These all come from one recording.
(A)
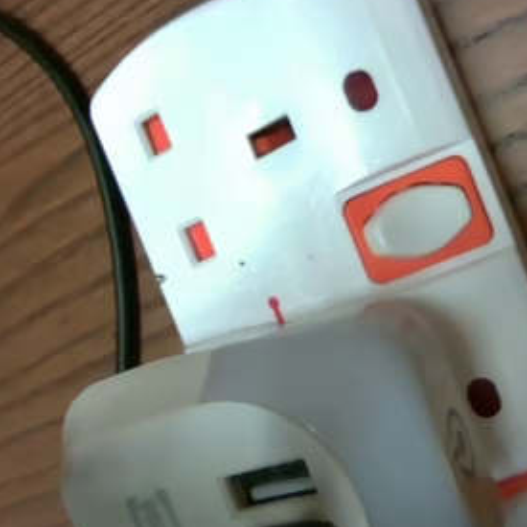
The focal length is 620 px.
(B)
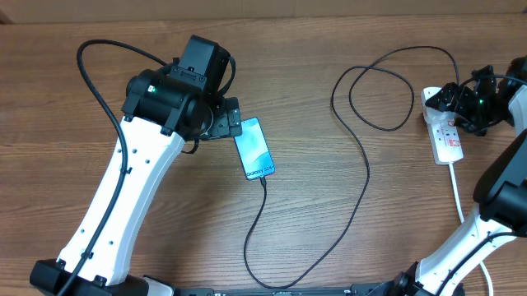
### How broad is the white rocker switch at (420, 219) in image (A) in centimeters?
1 centimeter

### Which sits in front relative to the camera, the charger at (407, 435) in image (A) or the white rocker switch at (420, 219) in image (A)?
the charger

